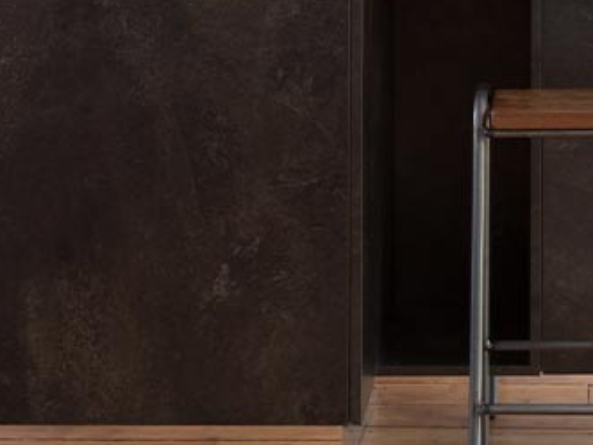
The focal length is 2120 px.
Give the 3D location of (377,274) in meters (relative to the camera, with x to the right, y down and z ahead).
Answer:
(0.15, 0.09, 3.87)

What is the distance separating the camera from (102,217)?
3.59 metres

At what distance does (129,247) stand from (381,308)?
0.65 metres

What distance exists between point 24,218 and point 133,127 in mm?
241

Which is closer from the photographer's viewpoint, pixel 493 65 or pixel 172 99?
pixel 172 99

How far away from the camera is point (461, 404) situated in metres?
4.24

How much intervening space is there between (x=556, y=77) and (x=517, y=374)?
0.54 metres

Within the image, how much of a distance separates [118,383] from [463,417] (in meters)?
0.83

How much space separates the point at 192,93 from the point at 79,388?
1.77 ft

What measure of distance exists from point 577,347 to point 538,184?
11.5 inches

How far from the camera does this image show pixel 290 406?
11.8 ft

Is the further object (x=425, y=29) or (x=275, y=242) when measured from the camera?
(x=425, y=29)

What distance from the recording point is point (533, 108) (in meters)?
3.24

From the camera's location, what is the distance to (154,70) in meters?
3.55

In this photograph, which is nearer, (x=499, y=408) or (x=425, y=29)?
(x=499, y=408)

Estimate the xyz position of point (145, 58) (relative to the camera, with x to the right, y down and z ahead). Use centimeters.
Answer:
(-25, -27, 354)

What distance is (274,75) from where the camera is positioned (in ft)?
11.6

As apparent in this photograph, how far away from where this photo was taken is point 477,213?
3292 millimetres

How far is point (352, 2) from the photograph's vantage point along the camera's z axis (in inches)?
138

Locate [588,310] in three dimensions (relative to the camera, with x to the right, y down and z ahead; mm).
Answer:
(510, 153, 3697)

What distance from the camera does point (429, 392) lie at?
4346mm
